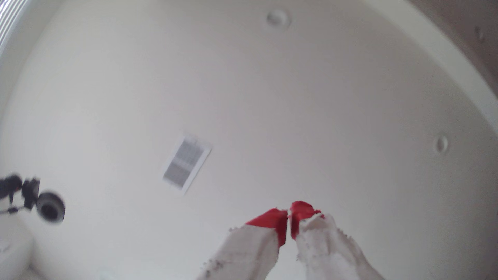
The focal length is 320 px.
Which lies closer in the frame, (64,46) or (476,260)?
(64,46)

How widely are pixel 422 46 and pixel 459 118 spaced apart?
339 millimetres

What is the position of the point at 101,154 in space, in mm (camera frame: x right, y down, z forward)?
(-554, 27, 980)

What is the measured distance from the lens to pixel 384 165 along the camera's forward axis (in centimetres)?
105.8

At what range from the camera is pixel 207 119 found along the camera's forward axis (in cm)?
101.3

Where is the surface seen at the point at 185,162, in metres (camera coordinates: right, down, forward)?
(-0.244, 0.051, 1.009)

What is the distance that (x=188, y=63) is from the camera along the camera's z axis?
3.322ft

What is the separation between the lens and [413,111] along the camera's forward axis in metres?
1.076

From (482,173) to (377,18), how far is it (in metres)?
0.830

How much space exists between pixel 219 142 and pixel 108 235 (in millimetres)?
533

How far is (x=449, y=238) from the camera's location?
108.6 cm

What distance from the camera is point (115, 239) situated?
38.85 inches

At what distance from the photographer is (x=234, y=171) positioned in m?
1.016

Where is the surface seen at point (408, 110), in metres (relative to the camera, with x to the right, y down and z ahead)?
(0.545, -0.132, 1.074)

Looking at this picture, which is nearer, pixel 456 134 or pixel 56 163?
pixel 56 163

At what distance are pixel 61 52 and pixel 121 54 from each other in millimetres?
295

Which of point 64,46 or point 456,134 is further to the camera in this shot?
point 456,134

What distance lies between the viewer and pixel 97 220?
981 millimetres

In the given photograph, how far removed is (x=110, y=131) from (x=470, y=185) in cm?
144.5

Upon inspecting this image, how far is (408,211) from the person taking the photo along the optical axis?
41.97 inches

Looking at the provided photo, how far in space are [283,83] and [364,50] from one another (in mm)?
334
